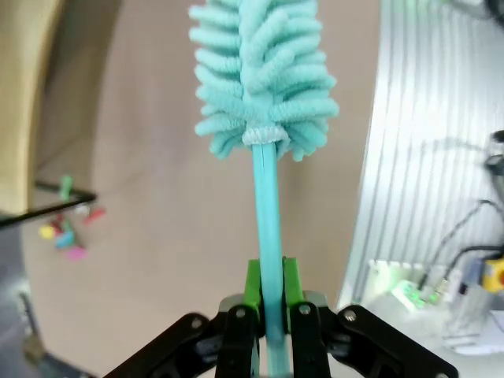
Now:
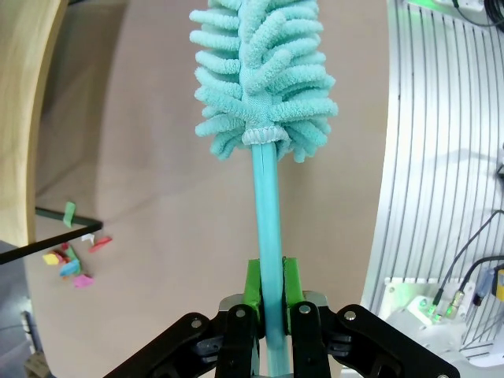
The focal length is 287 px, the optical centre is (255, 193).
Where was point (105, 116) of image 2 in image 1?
[102, 94]
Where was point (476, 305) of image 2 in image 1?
[462, 294]
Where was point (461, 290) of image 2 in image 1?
[446, 278]
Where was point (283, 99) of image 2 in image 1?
moved
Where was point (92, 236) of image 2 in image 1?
[87, 209]
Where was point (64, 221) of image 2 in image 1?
[61, 194]
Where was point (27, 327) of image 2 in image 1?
[25, 310]
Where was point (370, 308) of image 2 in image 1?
[355, 290]
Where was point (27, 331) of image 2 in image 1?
[24, 314]
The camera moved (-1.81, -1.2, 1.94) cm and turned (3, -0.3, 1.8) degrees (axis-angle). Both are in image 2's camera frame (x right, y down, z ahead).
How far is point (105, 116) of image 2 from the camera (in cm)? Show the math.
Match in image 1: (102, 94)
Lens distortion: too large to triangulate
Estimated depth ≈ 38.3 cm
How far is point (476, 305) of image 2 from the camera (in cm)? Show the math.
Match in image 1: (462, 294)
Lens distortion: too large to triangulate
Estimated depth ≈ 48.2 cm
